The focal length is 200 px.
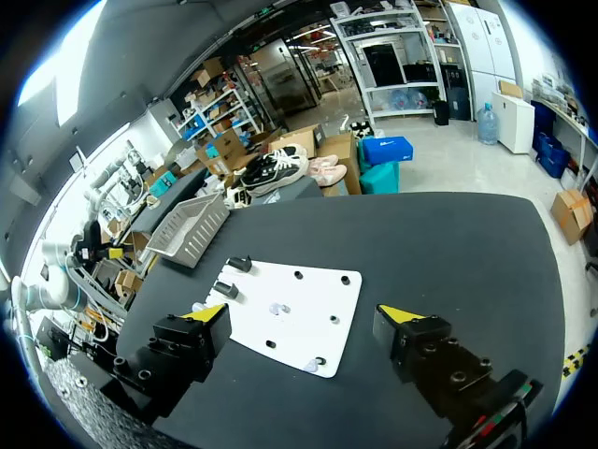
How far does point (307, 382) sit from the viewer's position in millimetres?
206

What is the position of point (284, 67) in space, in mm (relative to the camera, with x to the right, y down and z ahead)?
(-472, -4258, 3673)

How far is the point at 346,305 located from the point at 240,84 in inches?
143.62

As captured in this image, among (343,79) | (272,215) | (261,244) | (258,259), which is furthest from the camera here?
(343,79)

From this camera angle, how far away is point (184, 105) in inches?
135.50

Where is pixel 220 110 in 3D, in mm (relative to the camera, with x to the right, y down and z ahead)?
(-1566, -2342, 2948)

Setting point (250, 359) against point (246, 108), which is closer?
point (250, 359)

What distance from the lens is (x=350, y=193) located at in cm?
116.4

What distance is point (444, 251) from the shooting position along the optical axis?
0.25 m

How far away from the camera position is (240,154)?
2.69m

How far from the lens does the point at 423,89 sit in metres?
1.80

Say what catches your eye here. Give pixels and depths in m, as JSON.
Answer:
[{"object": "white board", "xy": [308, 298], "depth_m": 0.286}]

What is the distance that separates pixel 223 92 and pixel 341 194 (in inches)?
130.66

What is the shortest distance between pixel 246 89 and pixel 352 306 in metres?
3.52

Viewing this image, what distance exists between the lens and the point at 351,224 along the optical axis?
1.188 feet

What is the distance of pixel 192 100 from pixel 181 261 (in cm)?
411.9

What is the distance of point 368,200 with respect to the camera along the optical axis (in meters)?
0.39

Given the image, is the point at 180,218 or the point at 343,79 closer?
the point at 180,218
